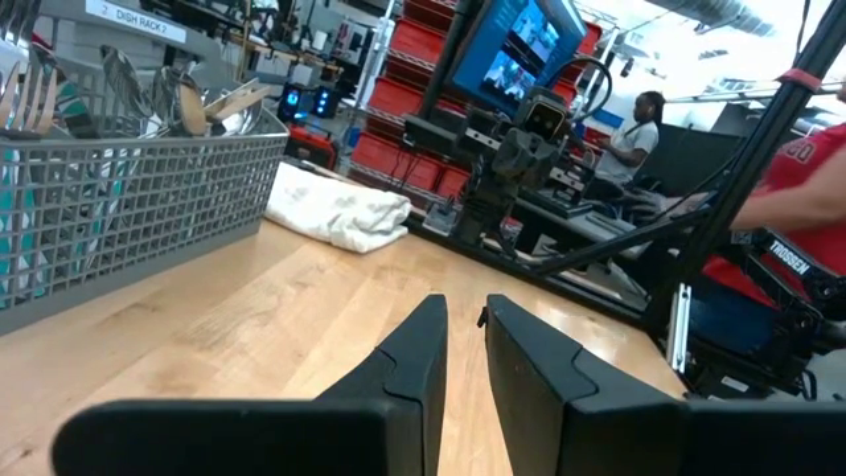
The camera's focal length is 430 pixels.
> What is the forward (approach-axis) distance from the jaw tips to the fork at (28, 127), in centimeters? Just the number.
14.1
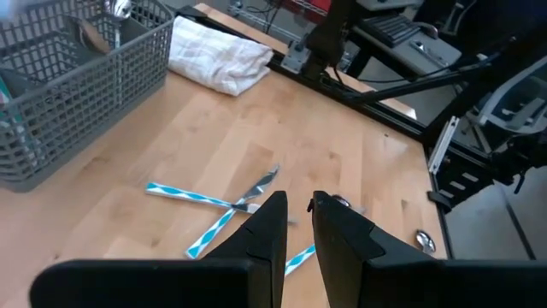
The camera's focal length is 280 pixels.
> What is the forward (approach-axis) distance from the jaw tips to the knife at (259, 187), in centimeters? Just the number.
31.7
